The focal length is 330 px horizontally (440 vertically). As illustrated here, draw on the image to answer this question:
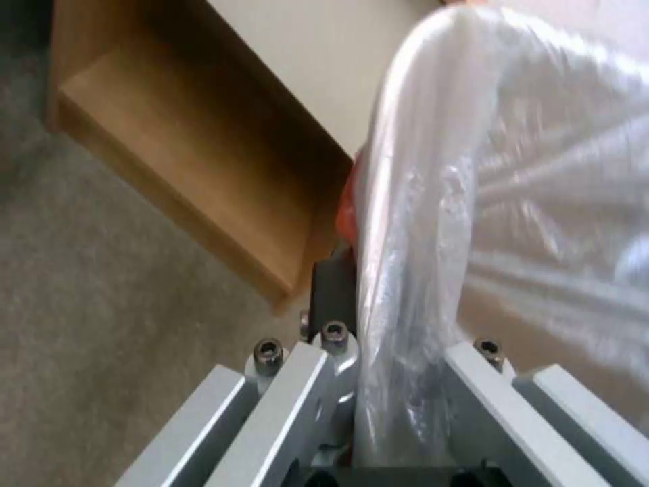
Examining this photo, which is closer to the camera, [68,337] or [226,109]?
[68,337]

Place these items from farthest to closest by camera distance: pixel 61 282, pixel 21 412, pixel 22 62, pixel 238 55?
pixel 238 55
pixel 22 62
pixel 61 282
pixel 21 412

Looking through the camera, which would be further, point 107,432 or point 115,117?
point 115,117

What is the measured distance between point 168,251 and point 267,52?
0.28 meters

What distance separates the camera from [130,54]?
1.606ft

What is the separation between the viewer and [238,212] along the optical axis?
51.6cm

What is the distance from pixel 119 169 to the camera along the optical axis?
0.47 metres

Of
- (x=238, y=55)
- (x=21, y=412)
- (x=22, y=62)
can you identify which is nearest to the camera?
(x=21, y=412)

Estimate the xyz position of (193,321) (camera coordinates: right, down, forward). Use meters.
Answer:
(-0.193, 0.081, 0.477)

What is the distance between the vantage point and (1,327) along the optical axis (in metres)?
0.35

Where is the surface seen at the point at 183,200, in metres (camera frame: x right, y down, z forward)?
(-0.205, -0.050, 0.472)

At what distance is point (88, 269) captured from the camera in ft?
1.37

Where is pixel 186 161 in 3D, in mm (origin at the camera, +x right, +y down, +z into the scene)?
(-207, -95, 489)

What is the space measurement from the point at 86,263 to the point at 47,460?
17.0 centimetres

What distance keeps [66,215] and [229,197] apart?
0.685 feet

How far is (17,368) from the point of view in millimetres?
348

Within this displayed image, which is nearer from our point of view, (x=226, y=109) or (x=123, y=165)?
(x=123, y=165)

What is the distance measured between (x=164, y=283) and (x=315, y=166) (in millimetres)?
334

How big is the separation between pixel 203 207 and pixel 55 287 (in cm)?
18.8

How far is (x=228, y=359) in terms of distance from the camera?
1.602ft

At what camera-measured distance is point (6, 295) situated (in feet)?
1.19

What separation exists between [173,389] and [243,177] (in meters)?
0.26

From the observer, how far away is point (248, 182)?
549 mm
